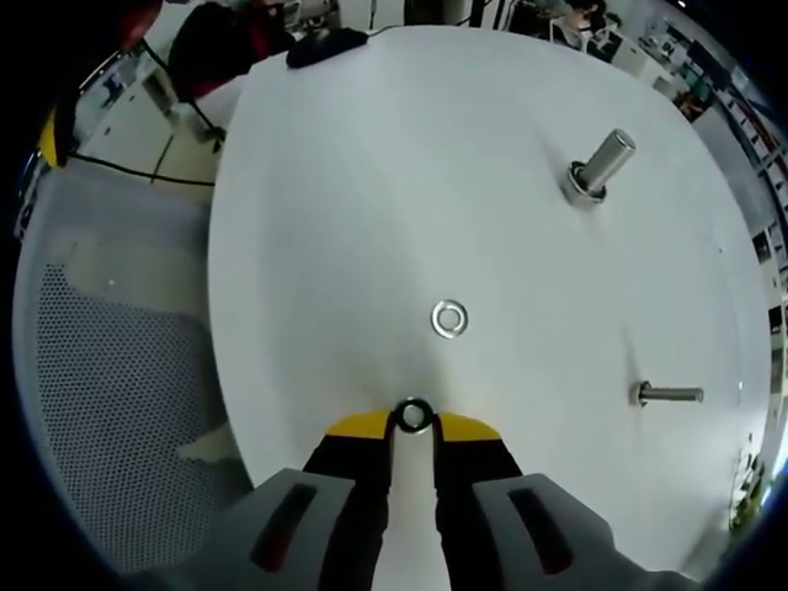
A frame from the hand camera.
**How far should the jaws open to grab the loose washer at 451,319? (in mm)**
20 millimeters

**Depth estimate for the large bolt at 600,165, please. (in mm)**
112 millimeters

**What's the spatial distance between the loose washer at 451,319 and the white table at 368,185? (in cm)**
9.5 centimeters

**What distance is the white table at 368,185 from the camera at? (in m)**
0.150 meters

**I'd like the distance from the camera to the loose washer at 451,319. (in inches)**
5.2 inches

